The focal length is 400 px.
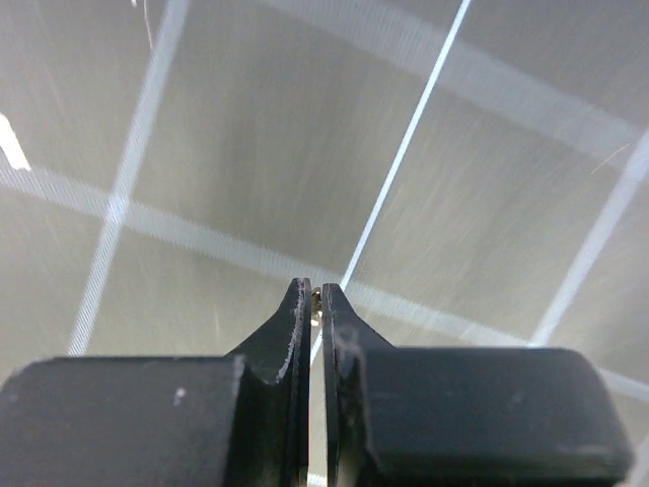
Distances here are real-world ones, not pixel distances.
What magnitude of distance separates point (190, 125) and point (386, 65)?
84mm

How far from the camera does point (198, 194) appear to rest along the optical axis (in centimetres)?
17.0

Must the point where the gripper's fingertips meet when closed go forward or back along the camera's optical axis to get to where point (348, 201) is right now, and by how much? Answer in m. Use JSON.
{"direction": "forward", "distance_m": 0.027}

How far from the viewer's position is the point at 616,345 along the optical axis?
0.209 metres

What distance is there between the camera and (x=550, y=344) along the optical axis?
0.673 feet

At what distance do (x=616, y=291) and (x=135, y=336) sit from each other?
0.238 meters

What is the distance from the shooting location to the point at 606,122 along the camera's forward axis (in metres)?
0.177

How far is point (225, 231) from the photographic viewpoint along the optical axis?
0.175 m

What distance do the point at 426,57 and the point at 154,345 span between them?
17.6 centimetres

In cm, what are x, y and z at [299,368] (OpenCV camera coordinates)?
(-0.5, 2.4, 7.8)

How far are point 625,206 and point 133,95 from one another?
0.226 metres

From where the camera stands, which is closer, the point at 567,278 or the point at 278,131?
the point at 278,131

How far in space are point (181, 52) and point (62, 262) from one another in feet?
0.337

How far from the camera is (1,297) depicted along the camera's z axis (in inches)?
6.83

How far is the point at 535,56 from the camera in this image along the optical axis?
16.7cm

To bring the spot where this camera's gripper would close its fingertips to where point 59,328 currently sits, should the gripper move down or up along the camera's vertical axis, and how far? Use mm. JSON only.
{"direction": "down", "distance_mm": 19}

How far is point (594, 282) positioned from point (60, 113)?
0.835ft

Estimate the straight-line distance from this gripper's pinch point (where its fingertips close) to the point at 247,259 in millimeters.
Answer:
45

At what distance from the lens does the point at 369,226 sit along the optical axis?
180 millimetres

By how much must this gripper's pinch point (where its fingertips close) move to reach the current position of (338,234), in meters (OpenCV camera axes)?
(0.009, -0.023, 0.030)

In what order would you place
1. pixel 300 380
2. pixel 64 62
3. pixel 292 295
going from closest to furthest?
pixel 300 380
pixel 292 295
pixel 64 62

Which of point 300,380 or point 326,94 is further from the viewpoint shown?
point 326,94

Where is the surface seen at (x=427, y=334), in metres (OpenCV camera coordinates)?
(0.051, 0.044, 0.197)

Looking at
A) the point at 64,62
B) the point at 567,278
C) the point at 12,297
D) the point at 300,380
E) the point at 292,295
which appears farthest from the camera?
the point at 567,278

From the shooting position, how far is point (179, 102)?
0.524ft

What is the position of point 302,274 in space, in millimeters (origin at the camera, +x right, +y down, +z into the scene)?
(-10, 13, 183)

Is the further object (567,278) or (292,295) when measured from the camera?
(567,278)
